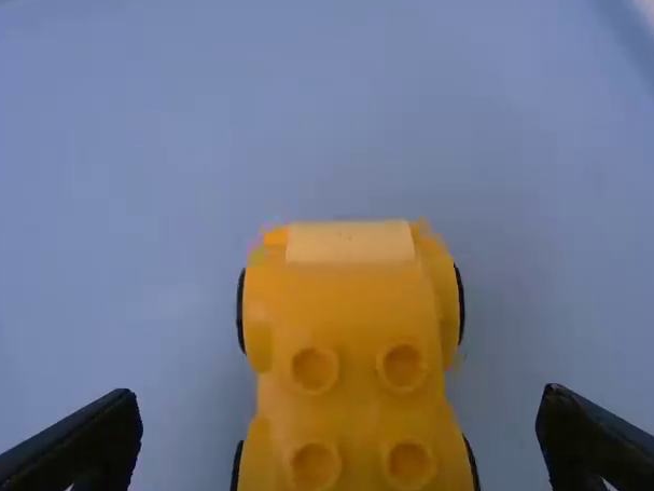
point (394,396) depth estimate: 7.4 centimetres
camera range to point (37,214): 15.6 centimetres
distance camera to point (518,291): 14.3 centimetres
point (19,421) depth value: 13.8 centimetres
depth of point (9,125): 16.6 centimetres
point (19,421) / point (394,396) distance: 13.3 centimetres
